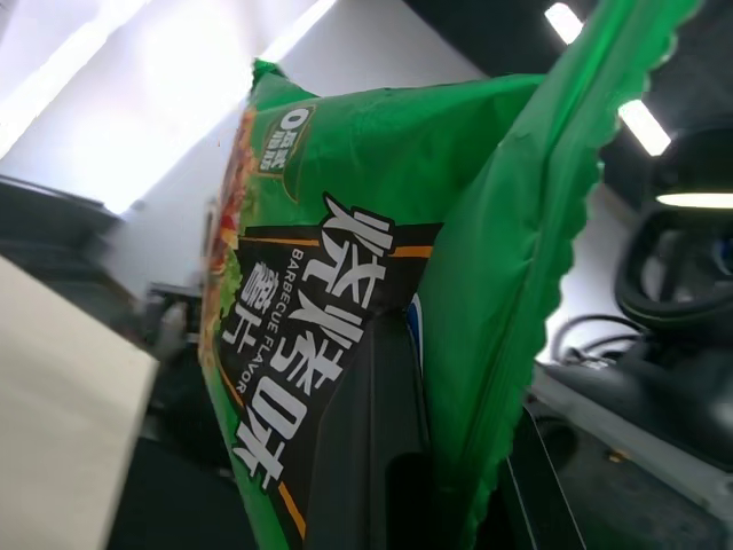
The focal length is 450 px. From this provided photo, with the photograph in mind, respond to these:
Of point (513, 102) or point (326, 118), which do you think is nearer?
point (513, 102)

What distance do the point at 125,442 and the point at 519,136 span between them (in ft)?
1.883

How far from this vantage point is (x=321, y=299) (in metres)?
0.115

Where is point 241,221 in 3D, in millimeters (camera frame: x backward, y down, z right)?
(-160, -20, -44)

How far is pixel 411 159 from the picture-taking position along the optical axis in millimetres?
95

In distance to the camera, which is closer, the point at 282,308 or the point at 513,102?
the point at 513,102

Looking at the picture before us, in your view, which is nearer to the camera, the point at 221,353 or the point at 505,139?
the point at 505,139

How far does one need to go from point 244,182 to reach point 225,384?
0.070 m

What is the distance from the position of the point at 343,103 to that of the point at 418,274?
0.192 feet

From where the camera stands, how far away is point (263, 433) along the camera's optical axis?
12.1 centimetres

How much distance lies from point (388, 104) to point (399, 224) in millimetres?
30

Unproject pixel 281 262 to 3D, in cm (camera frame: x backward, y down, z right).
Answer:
(-13.3, -0.4, -2.5)

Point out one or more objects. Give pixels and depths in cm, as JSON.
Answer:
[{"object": "bag", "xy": [333, 275], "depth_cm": 11.2}]

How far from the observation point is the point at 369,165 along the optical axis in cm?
10.5

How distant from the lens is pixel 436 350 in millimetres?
69

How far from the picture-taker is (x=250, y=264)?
149mm

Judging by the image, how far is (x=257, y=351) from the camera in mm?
133

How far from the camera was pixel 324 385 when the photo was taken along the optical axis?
0.106 metres
